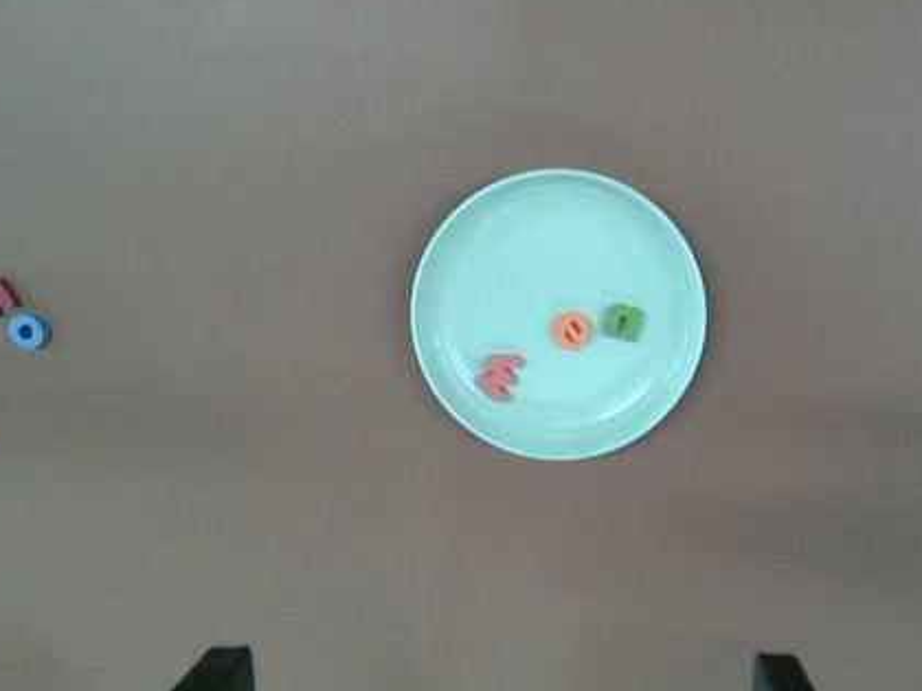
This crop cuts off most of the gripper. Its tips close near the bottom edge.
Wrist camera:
Quick check: fingertips to the green plate at (516,251), along the approach axis, how far? A rough figure will do. Reply in plain English.
43 cm along the approach axis.
